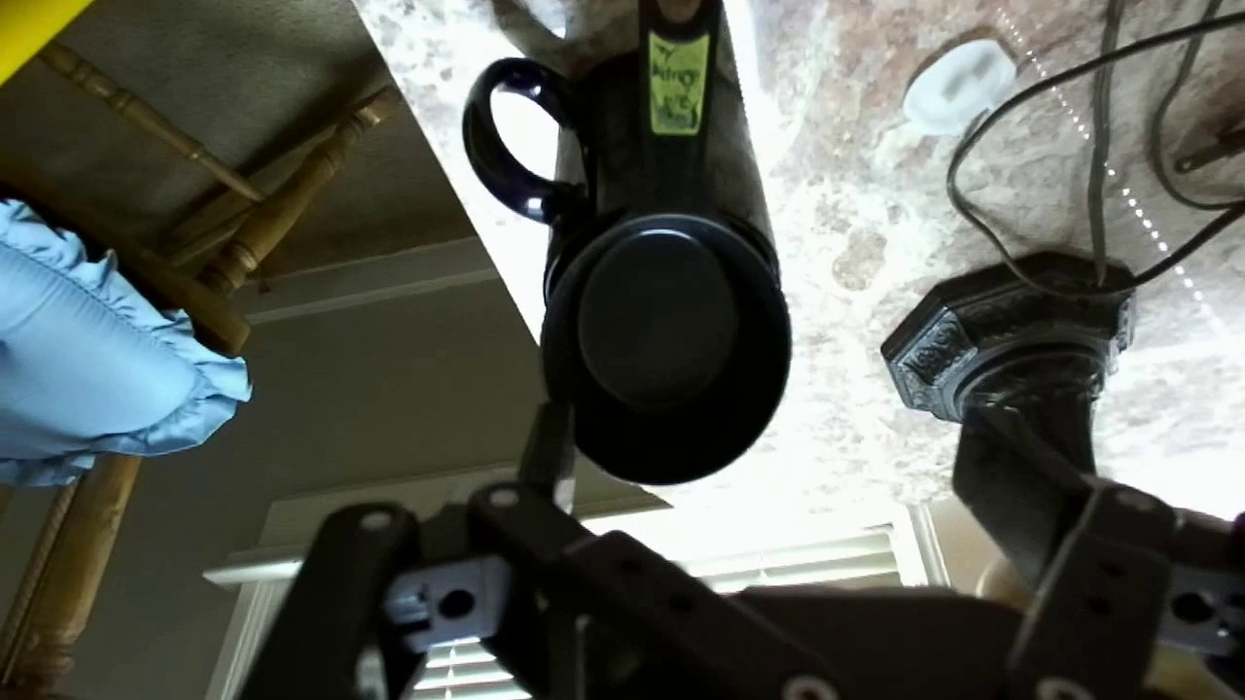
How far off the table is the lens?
approx. 264 mm
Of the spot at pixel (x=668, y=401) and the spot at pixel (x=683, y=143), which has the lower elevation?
the spot at pixel (x=683, y=143)
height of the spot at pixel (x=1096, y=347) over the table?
approx. 34 mm
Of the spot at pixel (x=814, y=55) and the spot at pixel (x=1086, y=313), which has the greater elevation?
the spot at pixel (x=1086, y=313)
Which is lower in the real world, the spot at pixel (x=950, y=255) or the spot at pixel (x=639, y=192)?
the spot at pixel (x=950, y=255)
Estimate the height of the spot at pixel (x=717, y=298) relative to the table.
approx. 115 mm
